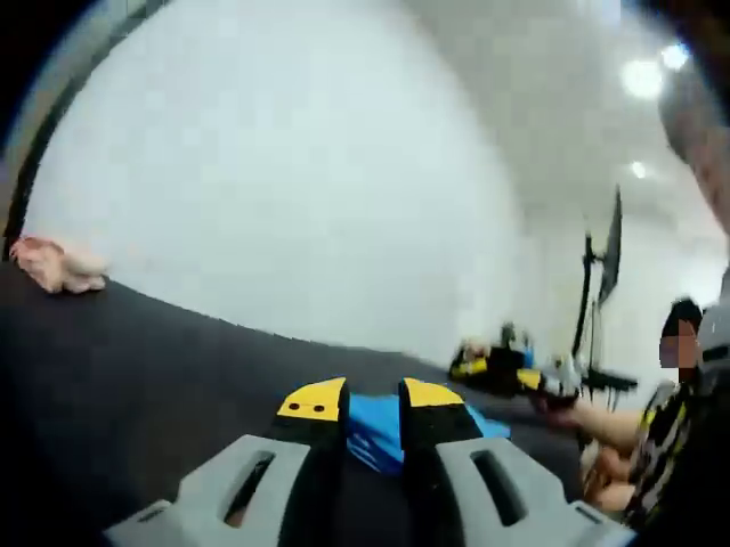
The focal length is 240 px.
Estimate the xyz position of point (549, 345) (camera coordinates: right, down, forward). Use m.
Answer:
(1.774, 0.707, 1.813)

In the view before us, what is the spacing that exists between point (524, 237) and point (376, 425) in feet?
8.807

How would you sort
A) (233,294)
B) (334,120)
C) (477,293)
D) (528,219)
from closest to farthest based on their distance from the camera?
(233,294), (334,120), (477,293), (528,219)

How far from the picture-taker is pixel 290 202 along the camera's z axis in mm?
573

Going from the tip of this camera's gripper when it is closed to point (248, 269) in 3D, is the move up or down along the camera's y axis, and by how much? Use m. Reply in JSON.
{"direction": "up", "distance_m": 0.061}

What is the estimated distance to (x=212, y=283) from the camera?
46.6 centimetres

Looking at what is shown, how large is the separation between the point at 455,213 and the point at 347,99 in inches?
29.88

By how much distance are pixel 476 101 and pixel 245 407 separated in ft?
6.633

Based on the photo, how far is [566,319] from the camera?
69.14 inches

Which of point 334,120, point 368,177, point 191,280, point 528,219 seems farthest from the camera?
point 528,219

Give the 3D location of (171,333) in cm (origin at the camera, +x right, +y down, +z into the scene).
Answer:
(-30.5, 9.1, 27.1)

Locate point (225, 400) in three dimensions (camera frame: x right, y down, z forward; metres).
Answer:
(-0.149, 0.131, 0.192)

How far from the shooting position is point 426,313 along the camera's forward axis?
40.78 inches

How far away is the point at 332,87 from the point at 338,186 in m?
0.345

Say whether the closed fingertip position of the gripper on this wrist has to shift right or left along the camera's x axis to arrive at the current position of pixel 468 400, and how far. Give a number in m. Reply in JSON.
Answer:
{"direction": "right", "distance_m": 0.234}

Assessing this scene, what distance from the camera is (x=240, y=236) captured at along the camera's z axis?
0.500m

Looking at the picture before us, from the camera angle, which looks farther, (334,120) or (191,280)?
(334,120)

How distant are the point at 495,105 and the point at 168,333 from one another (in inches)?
85.49

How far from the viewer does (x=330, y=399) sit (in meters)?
0.090

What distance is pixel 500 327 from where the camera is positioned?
194.9cm

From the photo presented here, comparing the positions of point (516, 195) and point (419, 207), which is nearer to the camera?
point (419, 207)

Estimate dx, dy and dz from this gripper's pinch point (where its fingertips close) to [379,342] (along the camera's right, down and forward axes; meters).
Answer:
(0.039, 0.199, 0.733)

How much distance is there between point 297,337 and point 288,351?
160 mm

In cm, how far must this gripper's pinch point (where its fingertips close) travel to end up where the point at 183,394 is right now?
19.1

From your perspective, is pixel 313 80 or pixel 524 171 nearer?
pixel 313 80

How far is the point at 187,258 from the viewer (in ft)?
1.373

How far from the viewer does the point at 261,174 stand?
20.03 inches
